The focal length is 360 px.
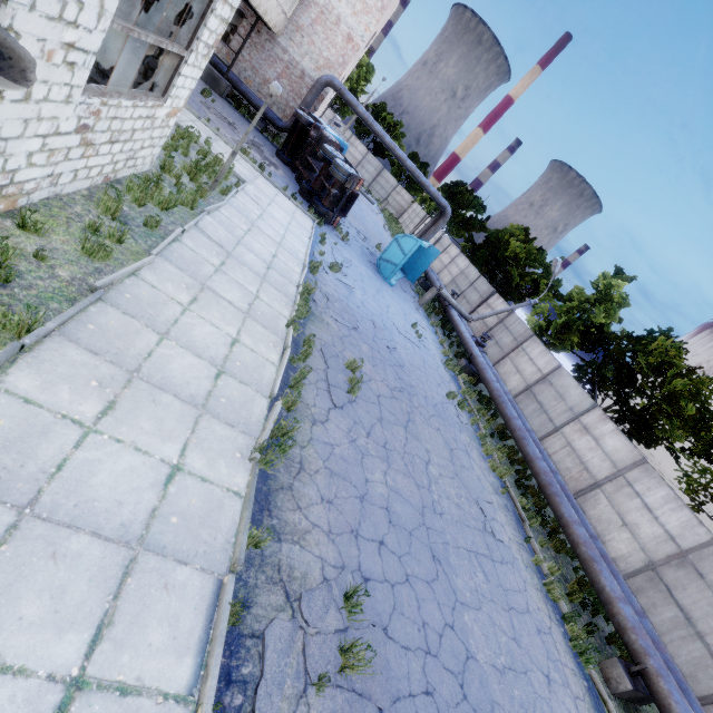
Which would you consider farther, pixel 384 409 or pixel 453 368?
pixel 453 368

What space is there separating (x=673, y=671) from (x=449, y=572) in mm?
6508

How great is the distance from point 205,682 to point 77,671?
1034 mm

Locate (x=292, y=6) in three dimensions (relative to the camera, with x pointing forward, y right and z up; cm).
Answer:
(2047, -368, 2012)

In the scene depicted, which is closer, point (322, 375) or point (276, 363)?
point (276, 363)

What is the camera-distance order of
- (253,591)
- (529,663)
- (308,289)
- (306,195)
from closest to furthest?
(253,591), (529,663), (308,289), (306,195)

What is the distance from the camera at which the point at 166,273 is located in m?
6.67

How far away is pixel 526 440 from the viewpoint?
13195mm

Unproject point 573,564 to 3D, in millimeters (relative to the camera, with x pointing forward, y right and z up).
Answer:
(11688, 7104, -6812)

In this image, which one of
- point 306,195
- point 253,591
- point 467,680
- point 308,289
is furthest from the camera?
point 306,195

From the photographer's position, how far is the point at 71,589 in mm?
3012

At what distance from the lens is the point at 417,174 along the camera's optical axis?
80.5 ft

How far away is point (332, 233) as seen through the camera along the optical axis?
18344 millimetres

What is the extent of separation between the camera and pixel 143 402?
4.61 m

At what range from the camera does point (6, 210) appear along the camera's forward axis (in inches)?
198

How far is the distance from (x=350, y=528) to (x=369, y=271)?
1478 cm

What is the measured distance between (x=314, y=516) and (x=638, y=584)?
11750 mm

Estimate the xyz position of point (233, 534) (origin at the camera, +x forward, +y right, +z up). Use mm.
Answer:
(4309, -1488, -2148)

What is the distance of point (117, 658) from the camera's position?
290cm

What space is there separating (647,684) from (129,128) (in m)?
15.5

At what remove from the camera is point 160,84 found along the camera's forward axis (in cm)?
709

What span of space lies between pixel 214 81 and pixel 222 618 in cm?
2590

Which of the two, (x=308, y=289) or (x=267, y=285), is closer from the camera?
(x=267, y=285)
